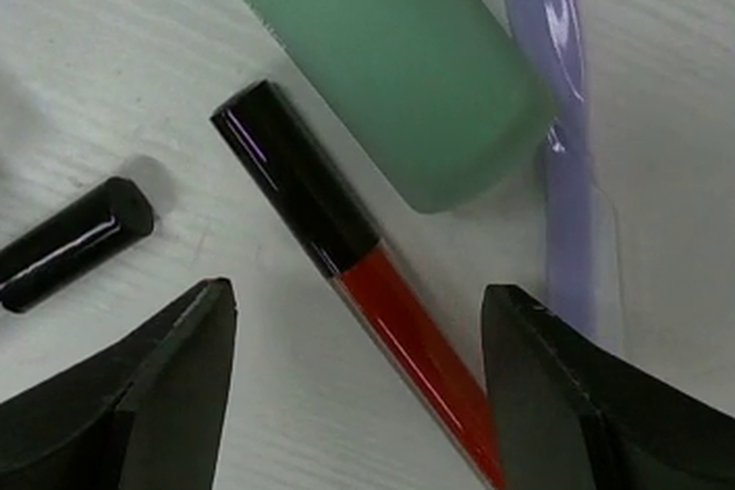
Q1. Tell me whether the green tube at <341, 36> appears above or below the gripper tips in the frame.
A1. Above

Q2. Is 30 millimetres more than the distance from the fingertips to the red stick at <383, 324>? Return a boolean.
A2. True

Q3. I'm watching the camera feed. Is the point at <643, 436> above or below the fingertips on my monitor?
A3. Below

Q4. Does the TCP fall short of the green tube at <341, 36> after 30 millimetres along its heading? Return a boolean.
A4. False

